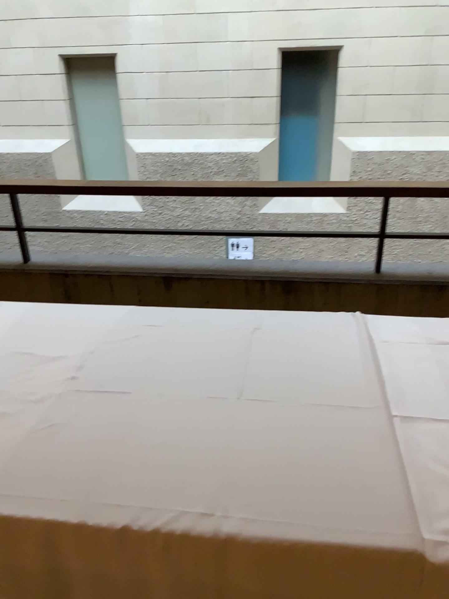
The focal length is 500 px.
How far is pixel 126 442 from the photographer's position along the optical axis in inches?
43.0

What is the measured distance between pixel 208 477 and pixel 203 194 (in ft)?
5.56

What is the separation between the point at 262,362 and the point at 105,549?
60 cm

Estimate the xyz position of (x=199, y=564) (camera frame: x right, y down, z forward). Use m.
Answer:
(-0.05, 0.50, 0.92)

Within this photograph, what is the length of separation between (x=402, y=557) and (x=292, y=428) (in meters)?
0.34

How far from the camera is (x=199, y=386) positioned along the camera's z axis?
127cm

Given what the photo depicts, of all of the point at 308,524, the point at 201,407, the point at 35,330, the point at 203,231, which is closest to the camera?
the point at 308,524

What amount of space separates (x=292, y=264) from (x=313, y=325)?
3.37 ft

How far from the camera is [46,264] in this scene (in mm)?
2627

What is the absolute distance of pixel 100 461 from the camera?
1042 millimetres

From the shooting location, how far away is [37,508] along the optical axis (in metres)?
0.95

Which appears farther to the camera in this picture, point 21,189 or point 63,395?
point 21,189

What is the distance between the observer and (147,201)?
8.25 ft

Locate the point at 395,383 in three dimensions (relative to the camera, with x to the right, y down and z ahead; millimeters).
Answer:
(431, 228, 1250)

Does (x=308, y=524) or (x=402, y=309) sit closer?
(x=308, y=524)

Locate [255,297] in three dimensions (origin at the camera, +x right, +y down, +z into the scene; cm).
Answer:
(15, 2, 241)

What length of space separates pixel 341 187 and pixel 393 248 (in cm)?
40

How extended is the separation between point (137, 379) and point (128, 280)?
1.34 m

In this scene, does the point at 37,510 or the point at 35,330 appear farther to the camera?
the point at 35,330

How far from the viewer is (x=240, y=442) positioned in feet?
3.54

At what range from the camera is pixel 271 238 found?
8.19 ft

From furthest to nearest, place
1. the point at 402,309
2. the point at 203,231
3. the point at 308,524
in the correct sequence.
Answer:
the point at 203,231, the point at 402,309, the point at 308,524

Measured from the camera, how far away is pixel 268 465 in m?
1.02
